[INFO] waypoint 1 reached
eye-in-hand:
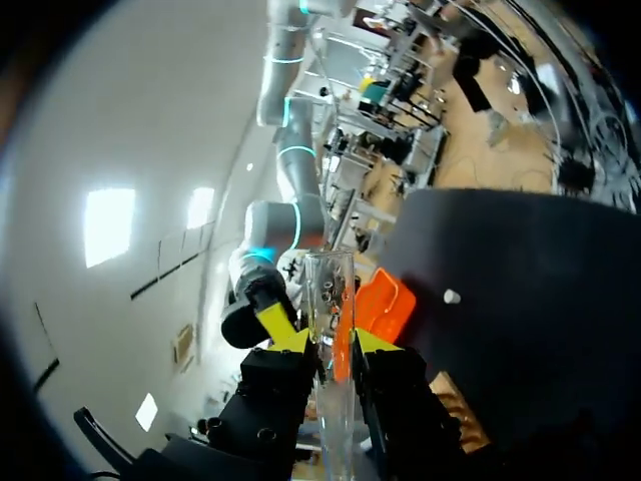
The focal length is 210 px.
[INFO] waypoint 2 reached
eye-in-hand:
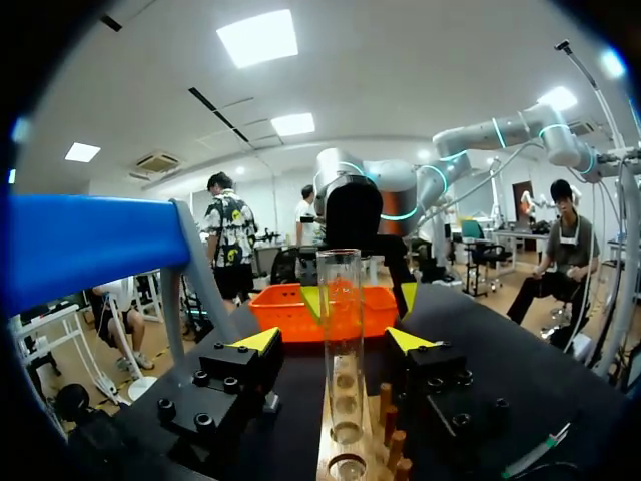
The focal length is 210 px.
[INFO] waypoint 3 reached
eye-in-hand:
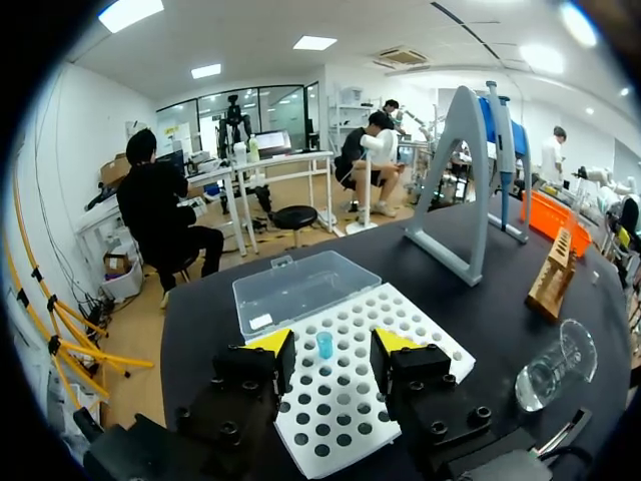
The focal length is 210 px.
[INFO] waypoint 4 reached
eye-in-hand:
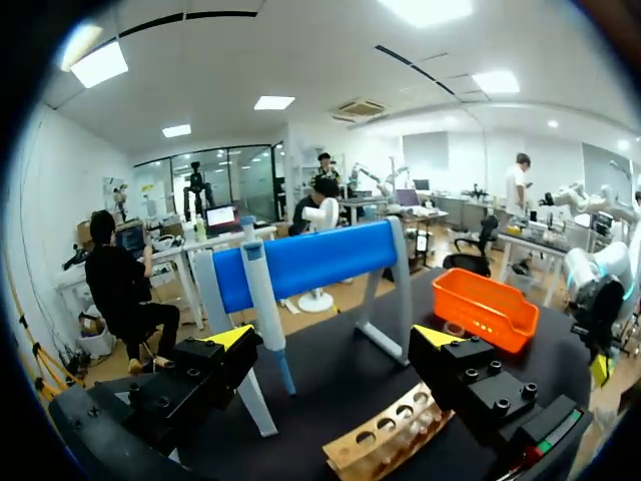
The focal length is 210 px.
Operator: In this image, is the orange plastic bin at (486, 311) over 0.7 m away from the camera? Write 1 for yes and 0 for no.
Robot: 0
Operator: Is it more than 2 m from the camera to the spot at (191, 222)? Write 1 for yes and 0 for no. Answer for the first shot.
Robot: 1
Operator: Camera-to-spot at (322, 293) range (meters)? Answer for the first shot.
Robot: roughly 0.10 m
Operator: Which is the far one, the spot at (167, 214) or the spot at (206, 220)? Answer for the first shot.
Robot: the spot at (206, 220)
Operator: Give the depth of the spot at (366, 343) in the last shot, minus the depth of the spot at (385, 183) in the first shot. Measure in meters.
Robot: -2.91 m
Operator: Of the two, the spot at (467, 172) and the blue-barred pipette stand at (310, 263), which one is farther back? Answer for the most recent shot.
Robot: the spot at (467, 172)
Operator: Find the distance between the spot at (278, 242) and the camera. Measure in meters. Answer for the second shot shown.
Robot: roughly 4.48 m
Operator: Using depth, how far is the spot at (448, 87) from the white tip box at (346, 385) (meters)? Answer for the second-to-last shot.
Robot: roughly 6.74 m
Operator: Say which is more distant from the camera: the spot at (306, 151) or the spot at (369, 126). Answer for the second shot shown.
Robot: the spot at (306, 151)
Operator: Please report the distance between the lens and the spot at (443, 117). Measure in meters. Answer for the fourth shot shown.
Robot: roughly 3.26 m
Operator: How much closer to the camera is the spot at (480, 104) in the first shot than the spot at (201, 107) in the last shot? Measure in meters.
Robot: 1.48 m
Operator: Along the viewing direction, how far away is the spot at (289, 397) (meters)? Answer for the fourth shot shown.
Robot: roughly 0.30 m
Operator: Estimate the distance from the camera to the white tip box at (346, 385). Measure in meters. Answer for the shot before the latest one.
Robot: roughly 0.11 m
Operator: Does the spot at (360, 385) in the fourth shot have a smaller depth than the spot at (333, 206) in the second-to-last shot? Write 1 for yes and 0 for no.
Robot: 1
